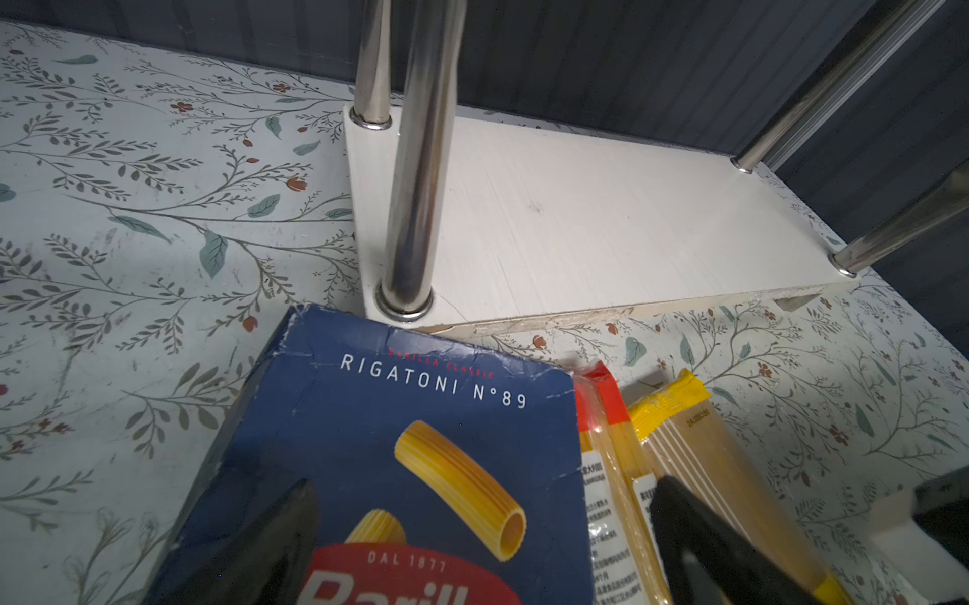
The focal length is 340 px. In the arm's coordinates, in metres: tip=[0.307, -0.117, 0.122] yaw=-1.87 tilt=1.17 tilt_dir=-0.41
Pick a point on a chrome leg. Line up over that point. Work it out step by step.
Chrome leg: pixel (414, 157)
Spot straight below the gripper: (450, 525)
Gap right in the image: about -0.033 m
Gap up in the image: about 0.083 m
Image right, in the arm's axes = (cos(yaw), sin(yaw)) = (cos(-1.87), sin(-1.87)) = (-0.295, -0.956)
Image up, in the arm's axes = (-sin(yaw), cos(yaw)) = (0.956, -0.295)
Move = gap right * image right + gap up * image up = -0.033 * (-0.295, -0.956) + 0.083 * (0.956, -0.295) = (0.089, 0.007) m
Target = tip + move = (0.307, -0.117) + (0.089, 0.007) = (0.396, -0.110) m
Length of the move = sqrt(0.089^2 + 0.007^2) = 0.089 m
Lined up to begin with (within 0.02 m)? 0.089 >= 0.02, so no
